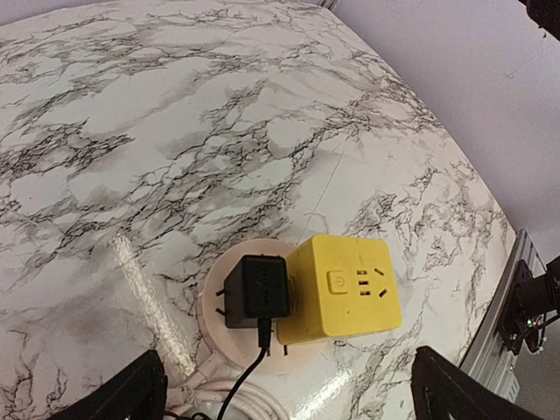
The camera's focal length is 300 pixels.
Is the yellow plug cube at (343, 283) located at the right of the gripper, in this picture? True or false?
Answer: true
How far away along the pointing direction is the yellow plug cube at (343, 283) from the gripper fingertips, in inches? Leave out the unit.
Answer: 2.6
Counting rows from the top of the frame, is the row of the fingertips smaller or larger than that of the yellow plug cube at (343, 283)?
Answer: larger
